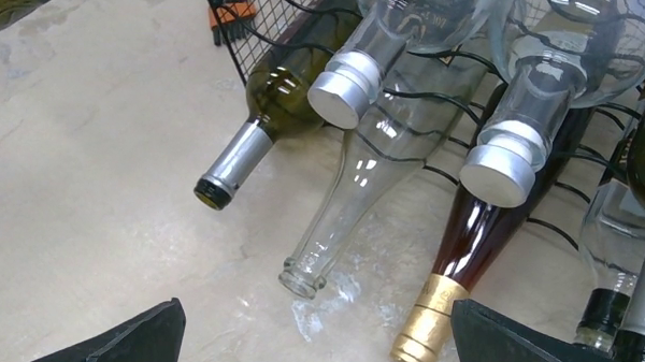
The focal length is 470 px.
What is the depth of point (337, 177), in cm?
34.7
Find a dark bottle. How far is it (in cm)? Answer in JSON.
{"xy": [482, 226], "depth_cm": 31.8}
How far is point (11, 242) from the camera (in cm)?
41.7
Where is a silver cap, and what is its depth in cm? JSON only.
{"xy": [498, 173], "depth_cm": 21.1}
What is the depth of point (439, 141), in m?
0.355
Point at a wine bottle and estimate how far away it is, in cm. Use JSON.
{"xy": [283, 118], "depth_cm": 37.0}
